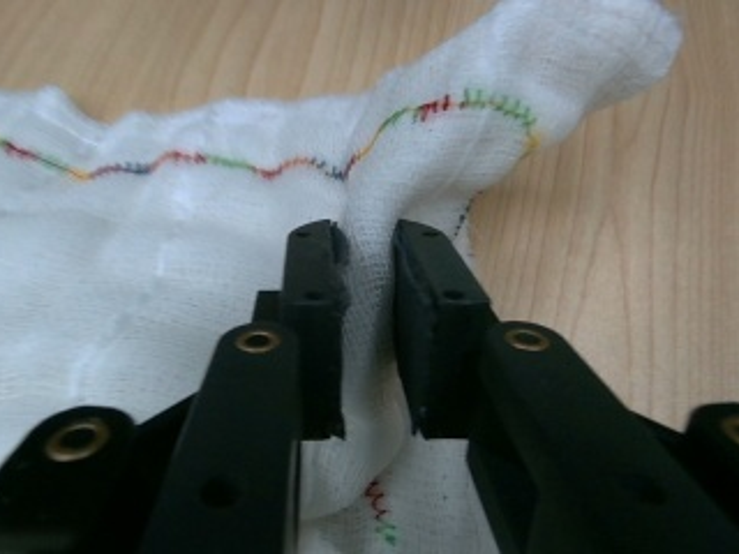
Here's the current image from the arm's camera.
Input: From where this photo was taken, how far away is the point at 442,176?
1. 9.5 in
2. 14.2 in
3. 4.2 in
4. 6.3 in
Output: 3
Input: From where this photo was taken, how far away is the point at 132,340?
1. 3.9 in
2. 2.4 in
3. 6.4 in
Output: 1
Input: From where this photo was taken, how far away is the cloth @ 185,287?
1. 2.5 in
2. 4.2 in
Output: 2
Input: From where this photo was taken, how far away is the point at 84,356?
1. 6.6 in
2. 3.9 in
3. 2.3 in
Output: 2
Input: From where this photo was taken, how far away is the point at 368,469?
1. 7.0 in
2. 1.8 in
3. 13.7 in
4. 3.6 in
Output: 4
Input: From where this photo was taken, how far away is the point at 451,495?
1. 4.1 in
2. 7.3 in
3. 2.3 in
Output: 1
